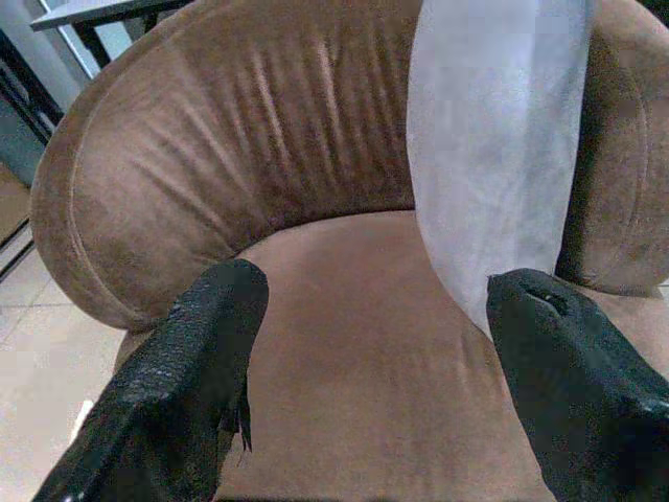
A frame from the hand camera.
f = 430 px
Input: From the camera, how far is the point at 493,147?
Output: Somewhere near 39.8 cm.
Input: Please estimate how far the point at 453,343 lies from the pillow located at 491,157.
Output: About 23.5 cm.
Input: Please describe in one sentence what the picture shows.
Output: The picture shows two dark gripper fingers in front of a brown upholstered seat with a curved backrest, against which a pale, soft-looking item is resting.
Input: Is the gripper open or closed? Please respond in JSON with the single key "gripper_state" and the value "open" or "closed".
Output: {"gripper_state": "open"}
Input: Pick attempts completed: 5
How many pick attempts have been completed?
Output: 5 pick attempts
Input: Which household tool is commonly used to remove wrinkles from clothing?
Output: An iron
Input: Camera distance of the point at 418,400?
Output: It's roughly 48.6 cm from the lens.
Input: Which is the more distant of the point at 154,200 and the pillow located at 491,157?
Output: The point at 154,200 lies farther out.
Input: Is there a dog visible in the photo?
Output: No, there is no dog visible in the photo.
